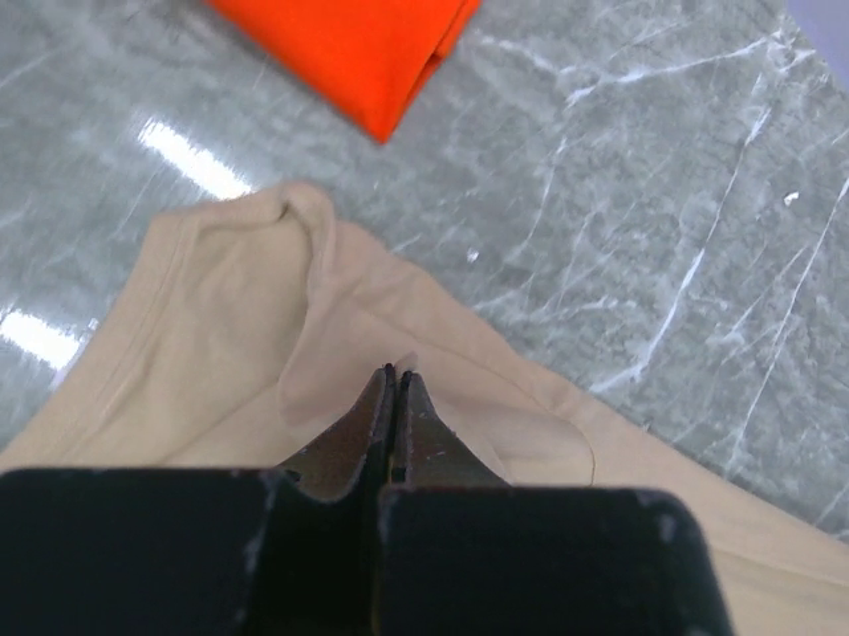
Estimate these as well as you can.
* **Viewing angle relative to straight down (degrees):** 19°
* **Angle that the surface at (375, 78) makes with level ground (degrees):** 16°
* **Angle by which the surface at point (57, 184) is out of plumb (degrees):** 90°
